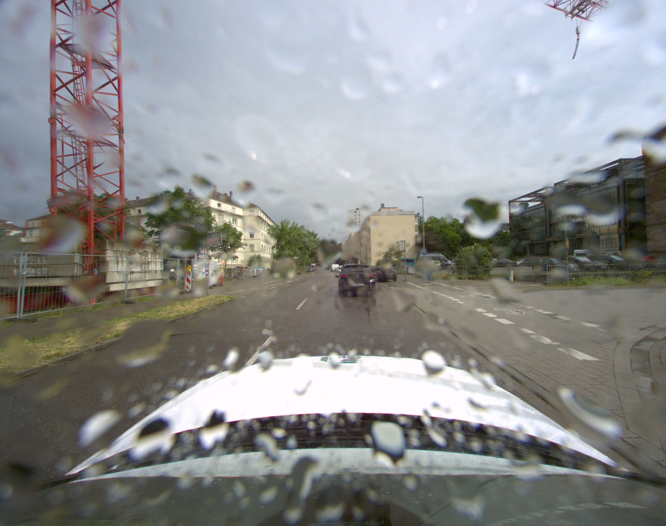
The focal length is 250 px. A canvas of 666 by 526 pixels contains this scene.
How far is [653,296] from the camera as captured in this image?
29.1 ft

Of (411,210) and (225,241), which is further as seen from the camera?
(411,210)

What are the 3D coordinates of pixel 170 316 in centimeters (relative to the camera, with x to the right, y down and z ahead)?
(-519, 168, 772)

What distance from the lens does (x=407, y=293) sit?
1192 centimetres

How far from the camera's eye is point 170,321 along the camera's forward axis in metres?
7.30

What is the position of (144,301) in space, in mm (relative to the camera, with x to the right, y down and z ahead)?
(-8556, 1757, 11008)

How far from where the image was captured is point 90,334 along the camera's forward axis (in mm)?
5698

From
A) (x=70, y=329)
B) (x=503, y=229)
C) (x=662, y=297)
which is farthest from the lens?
(x=503, y=229)

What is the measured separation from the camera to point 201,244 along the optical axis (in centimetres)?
1241

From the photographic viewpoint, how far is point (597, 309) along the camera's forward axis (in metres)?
7.06

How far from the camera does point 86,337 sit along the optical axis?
5.33 meters

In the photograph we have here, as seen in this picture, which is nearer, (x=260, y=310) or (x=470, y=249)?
(x=260, y=310)

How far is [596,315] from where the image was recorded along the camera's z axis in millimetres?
6416

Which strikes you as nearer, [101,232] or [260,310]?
[260,310]

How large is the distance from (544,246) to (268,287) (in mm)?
62918

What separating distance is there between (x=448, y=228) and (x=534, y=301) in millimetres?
71912

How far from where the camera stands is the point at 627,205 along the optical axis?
39.6 metres

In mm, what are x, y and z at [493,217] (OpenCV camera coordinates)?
(44585, -12281, 71217)

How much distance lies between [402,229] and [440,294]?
6014cm

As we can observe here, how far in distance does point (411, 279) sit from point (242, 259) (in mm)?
48176

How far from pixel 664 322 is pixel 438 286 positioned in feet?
32.2

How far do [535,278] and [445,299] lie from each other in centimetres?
1646

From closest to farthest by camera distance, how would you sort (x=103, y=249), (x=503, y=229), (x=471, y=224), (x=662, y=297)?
(x=662, y=297) < (x=103, y=249) < (x=503, y=229) < (x=471, y=224)
